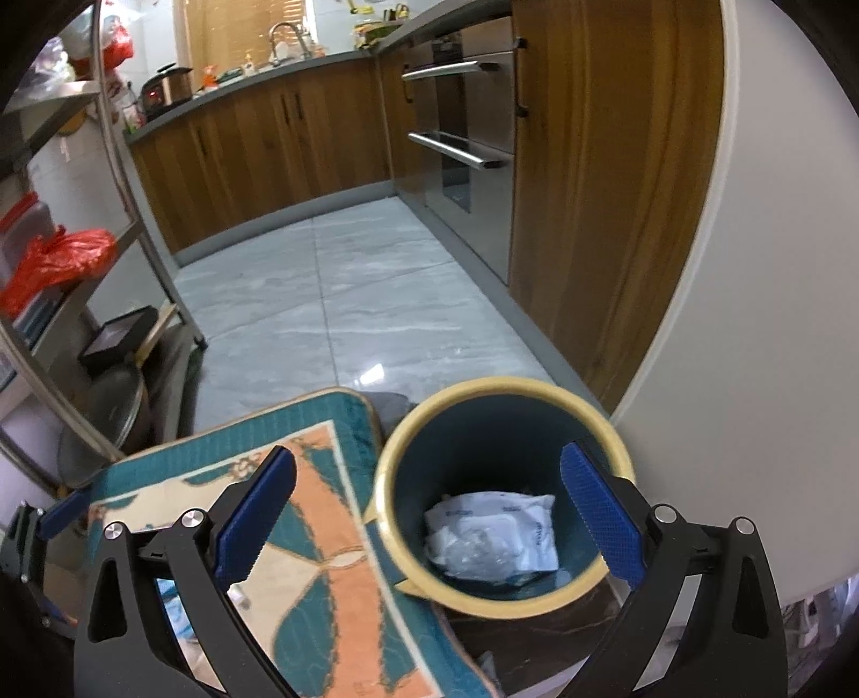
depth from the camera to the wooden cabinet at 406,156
Approximately 113.7 centimeters
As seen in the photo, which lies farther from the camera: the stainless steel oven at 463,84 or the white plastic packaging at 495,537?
The stainless steel oven
